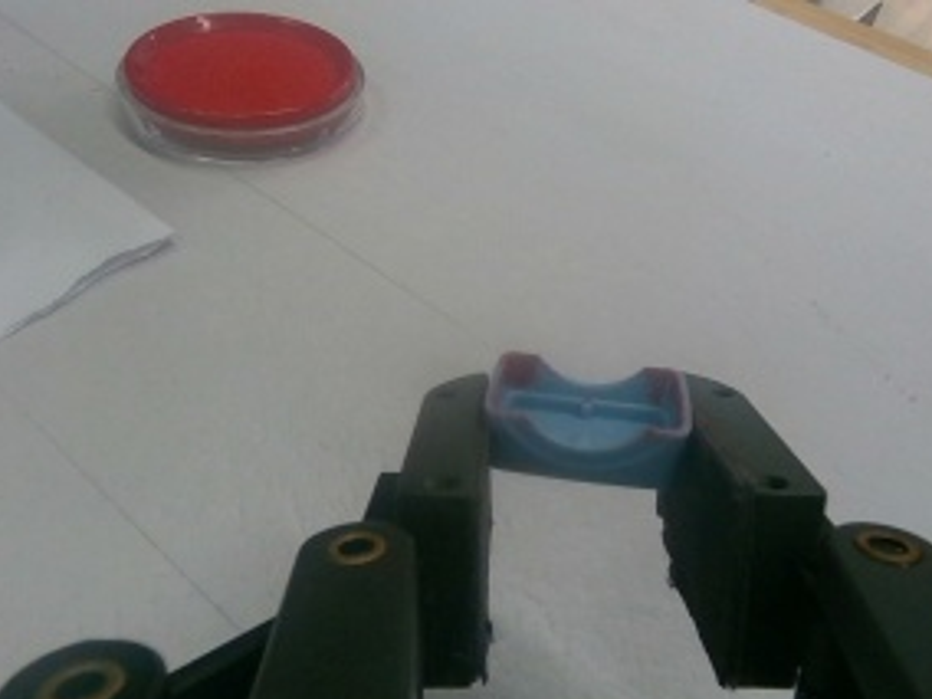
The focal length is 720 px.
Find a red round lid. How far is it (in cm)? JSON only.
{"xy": [221, 70], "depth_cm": 23.9}
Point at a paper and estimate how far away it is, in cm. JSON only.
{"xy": [4, 228], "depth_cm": 18.9}
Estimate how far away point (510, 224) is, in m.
0.23
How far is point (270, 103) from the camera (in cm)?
23.1
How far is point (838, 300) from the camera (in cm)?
22.5
